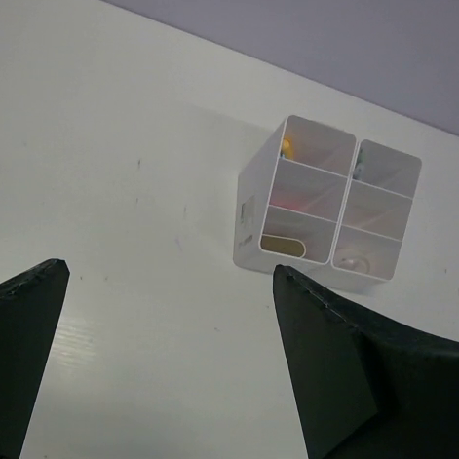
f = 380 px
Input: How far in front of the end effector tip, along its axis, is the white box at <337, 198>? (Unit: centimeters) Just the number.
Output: 23.9
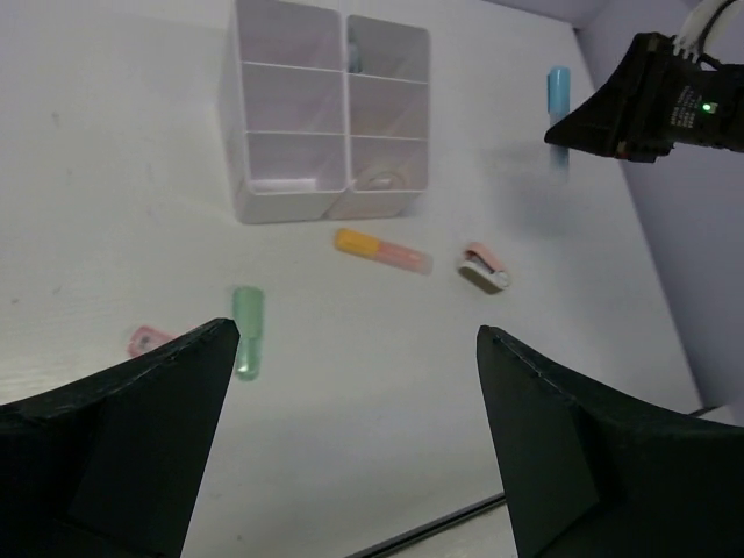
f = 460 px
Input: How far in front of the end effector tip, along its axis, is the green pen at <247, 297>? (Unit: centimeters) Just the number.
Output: 17.4
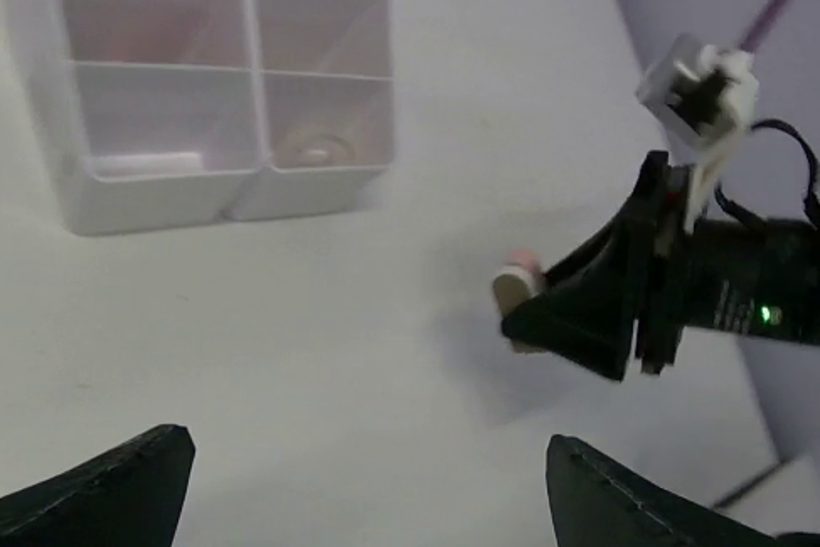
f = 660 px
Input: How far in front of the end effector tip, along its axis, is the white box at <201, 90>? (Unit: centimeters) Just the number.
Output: 25.3
